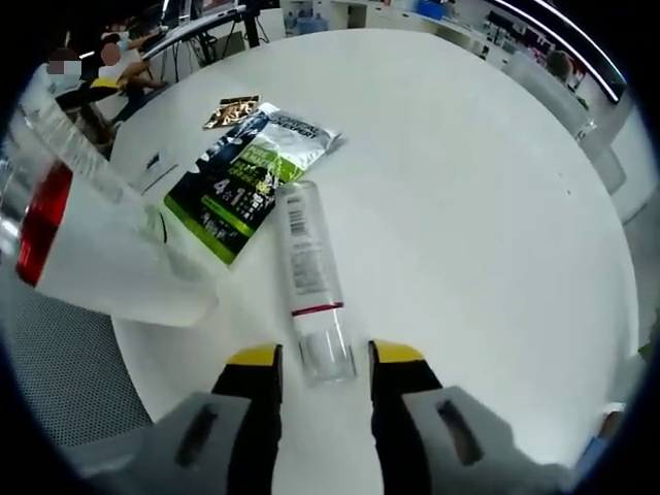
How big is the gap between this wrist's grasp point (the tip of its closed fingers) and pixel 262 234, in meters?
0.089

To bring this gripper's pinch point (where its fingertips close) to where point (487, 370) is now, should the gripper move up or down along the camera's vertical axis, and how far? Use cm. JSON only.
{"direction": "down", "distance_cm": 3.6}

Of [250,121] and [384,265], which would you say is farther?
[250,121]

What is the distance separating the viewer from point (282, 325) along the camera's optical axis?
0.126m

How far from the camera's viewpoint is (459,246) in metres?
0.143

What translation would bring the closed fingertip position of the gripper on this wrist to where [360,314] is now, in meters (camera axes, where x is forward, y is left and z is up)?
(0.001, -0.009, 0.014)

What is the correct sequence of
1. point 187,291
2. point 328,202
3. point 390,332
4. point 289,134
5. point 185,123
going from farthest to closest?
point 185,123 > point 289,134 > point 328,202 > point 390,332 > point 187,291

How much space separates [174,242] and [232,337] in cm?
9.4

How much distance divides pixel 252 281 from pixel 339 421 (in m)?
0.109

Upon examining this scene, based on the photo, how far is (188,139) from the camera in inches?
7.84

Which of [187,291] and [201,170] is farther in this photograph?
[201,170]

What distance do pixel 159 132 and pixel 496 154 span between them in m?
0.462

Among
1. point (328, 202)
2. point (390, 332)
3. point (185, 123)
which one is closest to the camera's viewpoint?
point (390, 332)

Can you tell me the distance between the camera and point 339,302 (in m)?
0.108

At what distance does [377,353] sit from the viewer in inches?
3.63

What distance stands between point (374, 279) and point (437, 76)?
389 millimetres

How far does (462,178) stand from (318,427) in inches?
9.07

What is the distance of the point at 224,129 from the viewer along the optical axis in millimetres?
200

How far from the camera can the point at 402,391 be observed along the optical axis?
0.209 ft

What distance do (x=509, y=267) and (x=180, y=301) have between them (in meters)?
0.238

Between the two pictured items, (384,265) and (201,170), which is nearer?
(384,265)

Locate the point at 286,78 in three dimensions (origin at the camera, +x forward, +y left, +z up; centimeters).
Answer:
(24.3, 6.1, 24.5)

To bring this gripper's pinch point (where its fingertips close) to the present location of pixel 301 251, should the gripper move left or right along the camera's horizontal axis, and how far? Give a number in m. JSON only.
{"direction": "left", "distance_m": 0.025}

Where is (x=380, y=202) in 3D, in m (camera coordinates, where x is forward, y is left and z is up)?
(0.157, -0.039, 0.033)

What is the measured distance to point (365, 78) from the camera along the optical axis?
0.239 meters

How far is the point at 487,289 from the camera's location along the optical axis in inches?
5.14

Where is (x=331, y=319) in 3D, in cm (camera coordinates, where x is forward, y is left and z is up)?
(10.5, -0.2, -3.6)
